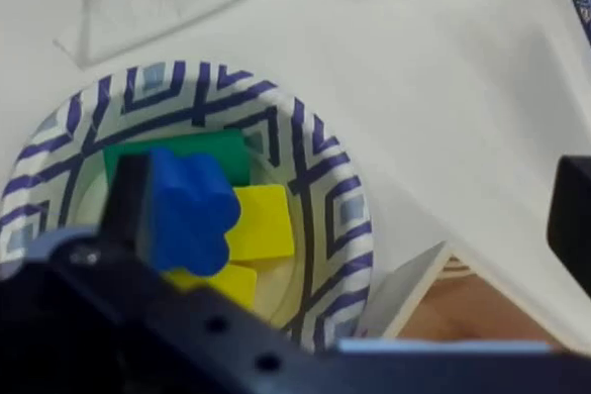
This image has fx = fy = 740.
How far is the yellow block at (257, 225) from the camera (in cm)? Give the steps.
True size ≈ 3.0 cm
Edge pixels: (254, 186), (261, 258)
Size in pixels = √((261 - 254)² + (258 - 186)²) = 72 px
Depth = focal length · true size / size in pixels = 740 · 3.0 / 72 = 30.8 cm
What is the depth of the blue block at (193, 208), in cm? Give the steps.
True size ≈ 4.7 cm
Edge pixels: (192, 272), (195, 154)
Size in pixels = √((195 - 192)² + (272 - 154)²) = 118 px
Depth = focal length · true size / size in pixels = 740 · 4.7 / 118 = 29.5 cm
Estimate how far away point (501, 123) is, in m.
0.380
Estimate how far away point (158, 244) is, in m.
0.272
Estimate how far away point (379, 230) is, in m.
0.349
